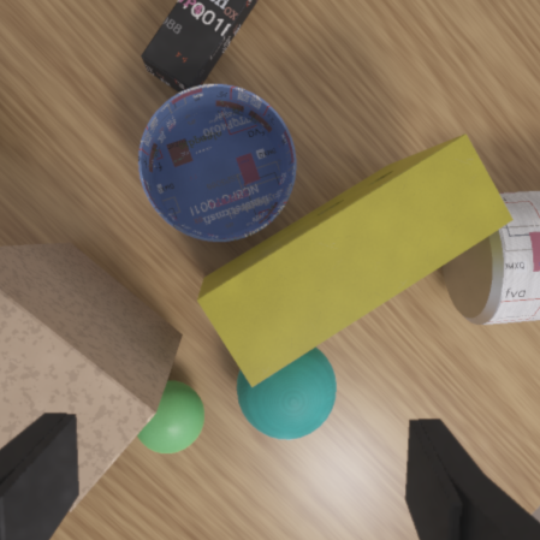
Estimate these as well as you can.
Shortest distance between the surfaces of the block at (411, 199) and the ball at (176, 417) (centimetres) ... 3.8 cm
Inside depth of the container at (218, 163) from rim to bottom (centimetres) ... 4.6 cm
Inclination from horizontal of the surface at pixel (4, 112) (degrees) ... 0°
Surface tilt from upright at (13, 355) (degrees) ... 90°
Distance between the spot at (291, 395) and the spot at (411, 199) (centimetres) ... 12.0 cm
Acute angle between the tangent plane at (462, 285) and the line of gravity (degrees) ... 0°
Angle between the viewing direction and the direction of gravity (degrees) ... 6°
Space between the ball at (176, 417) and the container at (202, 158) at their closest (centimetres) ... 8.3 cm
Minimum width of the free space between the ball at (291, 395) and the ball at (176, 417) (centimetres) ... 2.0 cm
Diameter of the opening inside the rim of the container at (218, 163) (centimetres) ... 7.8 cm
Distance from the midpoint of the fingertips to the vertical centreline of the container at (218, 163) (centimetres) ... 9.0 cm
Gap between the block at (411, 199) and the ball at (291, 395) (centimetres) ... 0.4 cm
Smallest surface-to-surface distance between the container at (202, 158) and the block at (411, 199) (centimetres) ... 0.8 cm
